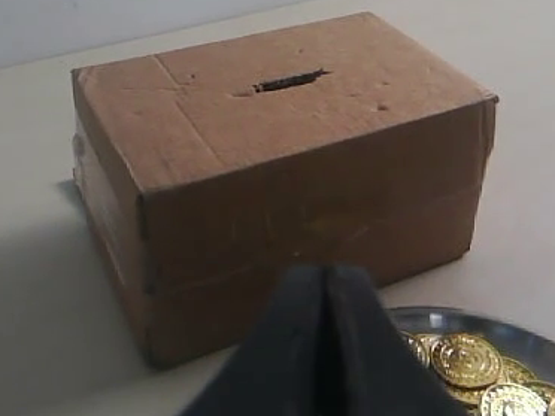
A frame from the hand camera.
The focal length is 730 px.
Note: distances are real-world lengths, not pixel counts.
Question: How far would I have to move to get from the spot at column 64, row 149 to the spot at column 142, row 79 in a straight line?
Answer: About 16.3 centimetres

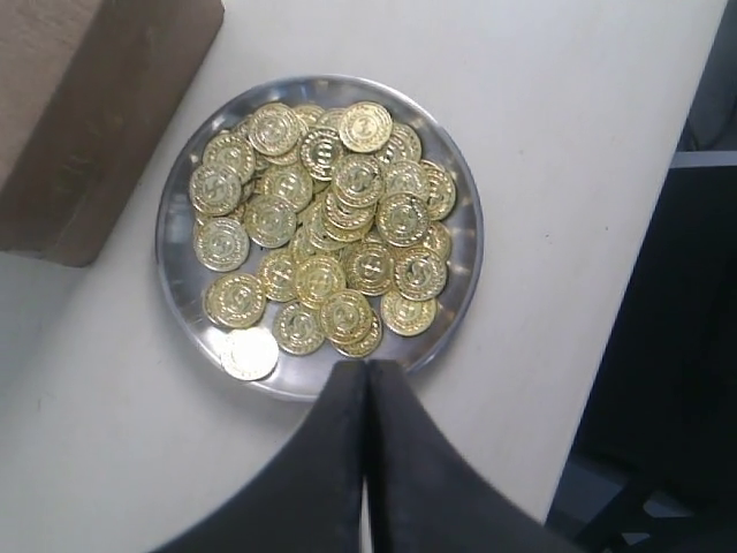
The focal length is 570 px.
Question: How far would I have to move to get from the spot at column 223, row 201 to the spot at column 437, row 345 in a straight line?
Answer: About 16.1 centimetres

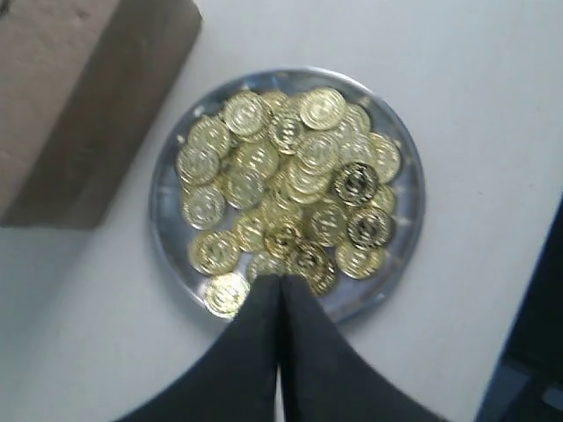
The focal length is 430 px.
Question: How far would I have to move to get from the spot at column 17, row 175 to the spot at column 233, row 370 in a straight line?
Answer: About 22.8 centimetres

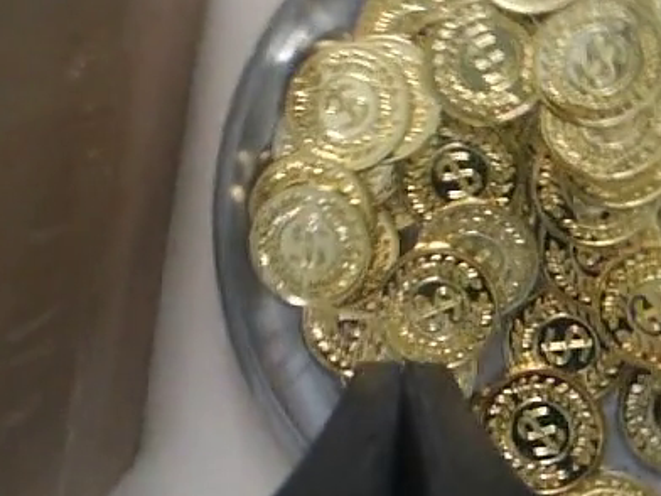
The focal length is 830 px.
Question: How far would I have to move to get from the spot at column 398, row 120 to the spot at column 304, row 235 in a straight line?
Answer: About 4.1 centimetres

